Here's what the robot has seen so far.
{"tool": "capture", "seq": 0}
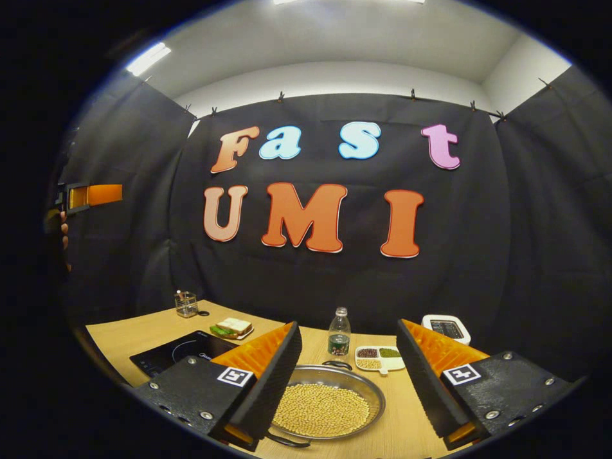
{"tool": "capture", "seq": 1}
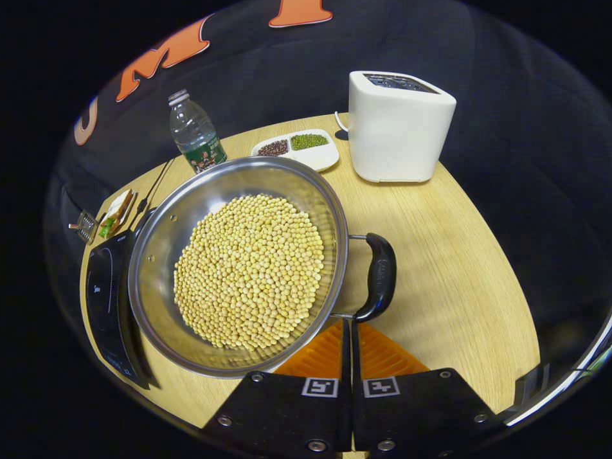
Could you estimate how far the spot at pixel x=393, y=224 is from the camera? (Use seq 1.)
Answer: 9 inches
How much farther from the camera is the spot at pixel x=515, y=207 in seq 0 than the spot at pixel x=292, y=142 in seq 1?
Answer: 2 inches
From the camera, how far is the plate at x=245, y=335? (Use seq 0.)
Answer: 24 inches
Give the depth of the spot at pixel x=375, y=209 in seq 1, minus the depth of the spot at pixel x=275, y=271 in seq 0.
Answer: -19 inches
